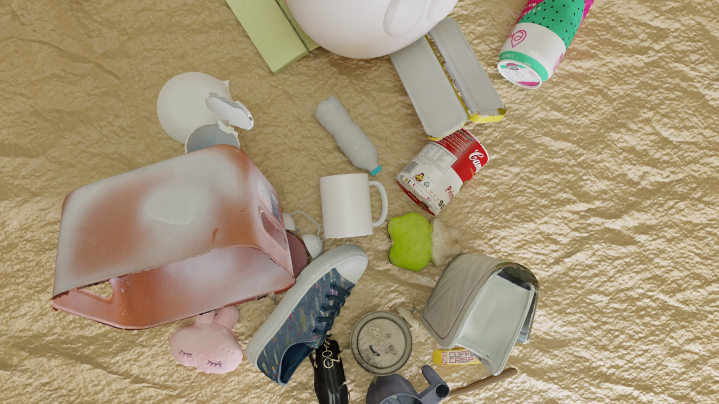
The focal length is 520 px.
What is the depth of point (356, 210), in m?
0.74
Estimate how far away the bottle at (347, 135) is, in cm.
79.1
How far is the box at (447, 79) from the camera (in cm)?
77.2
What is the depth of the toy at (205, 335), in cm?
76.6
